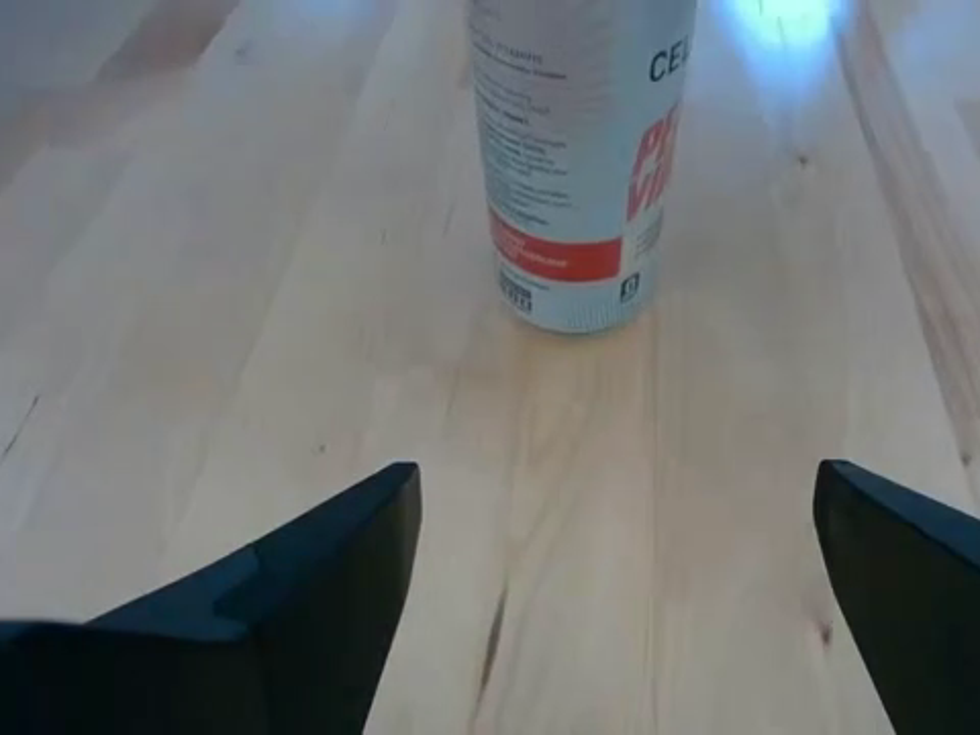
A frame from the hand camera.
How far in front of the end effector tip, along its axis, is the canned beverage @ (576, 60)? I'd say 7.6 cm.
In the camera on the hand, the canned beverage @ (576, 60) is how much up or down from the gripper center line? The canned beverage @ (576, 60) is 7.2 cm up.
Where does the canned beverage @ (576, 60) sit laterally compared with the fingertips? Around 0.3 cm to the left.
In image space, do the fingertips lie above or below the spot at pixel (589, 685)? In the 2D image, the fingertips are above the spot at pixel (589, 685).
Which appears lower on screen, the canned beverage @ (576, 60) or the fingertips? In the camera image, the fingertips appear lower than the canned beverage @ (576, 60).
